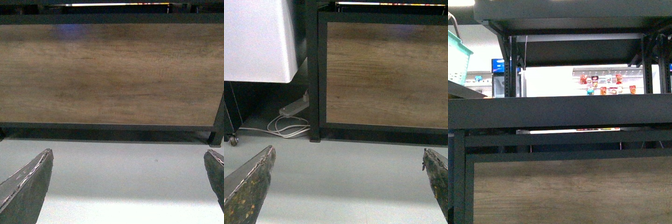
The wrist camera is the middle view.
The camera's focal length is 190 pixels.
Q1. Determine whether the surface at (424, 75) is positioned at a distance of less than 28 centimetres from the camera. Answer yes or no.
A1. No

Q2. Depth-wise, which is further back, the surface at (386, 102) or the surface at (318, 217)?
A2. I think the surface at (386, 102).

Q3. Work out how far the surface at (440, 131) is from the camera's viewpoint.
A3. About 79.4 centimetres.

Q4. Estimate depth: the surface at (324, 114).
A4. The surface at (324, 114) sits about 78.3 centimetres away.

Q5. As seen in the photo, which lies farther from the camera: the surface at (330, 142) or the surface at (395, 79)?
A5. I think the surface at (330, 142).

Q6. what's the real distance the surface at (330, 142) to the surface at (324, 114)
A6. I get 16.4 centimetres.

